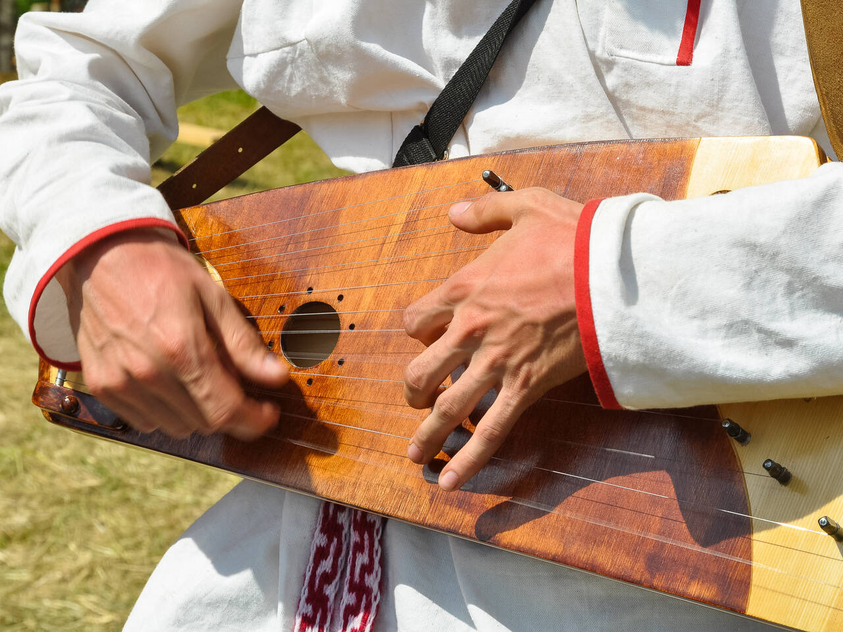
How far does the red trim on cuff seen at (586, 309) lie from the point of view of this shot? [inches]
27.1 in
Judging by the image, how wide do you think the red trim on cuff seen at (586, 309) is? [inches]
0.3 in
